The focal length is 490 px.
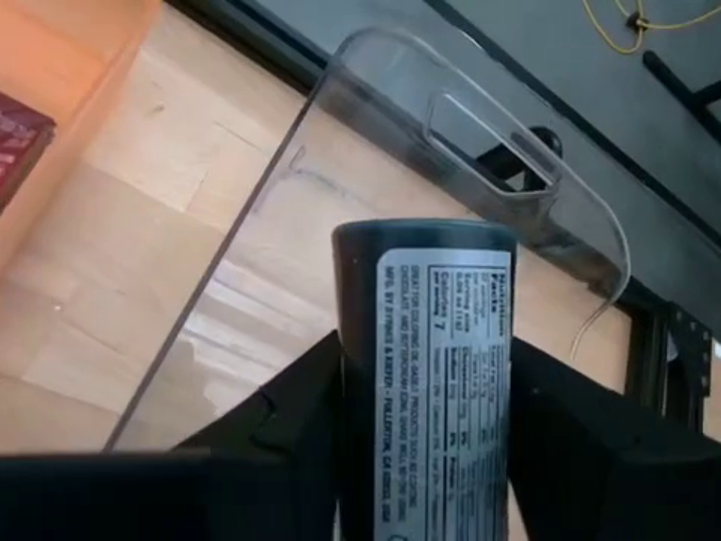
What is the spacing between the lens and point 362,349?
79 mm

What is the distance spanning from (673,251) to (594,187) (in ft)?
1.743

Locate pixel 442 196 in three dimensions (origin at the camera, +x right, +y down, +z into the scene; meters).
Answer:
(0.054, -0.049, 0.321)

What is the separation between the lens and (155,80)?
24.5 cm

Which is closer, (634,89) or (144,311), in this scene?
(144,311)

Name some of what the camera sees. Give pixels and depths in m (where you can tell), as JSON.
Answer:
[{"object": "dark little bottle", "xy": [424, 347], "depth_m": 0.075}, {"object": "clear bin", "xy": [394, 179]}]

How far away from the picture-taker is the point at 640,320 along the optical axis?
0.389 meters

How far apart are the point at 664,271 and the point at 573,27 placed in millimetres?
1067

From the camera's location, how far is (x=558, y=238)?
0.360 metres

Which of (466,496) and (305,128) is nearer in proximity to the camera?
(466,496)

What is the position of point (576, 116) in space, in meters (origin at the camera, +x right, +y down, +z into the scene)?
(0.827, -0.590, 1.830)

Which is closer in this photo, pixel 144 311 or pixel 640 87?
pixel 144 311

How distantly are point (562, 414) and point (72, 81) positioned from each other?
0.814ft

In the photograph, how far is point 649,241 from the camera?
6.256 ft

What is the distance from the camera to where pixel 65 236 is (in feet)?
0.699

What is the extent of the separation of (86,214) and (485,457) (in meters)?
0.208

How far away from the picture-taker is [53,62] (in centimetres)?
22.2

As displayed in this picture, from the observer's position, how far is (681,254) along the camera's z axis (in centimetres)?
200.3
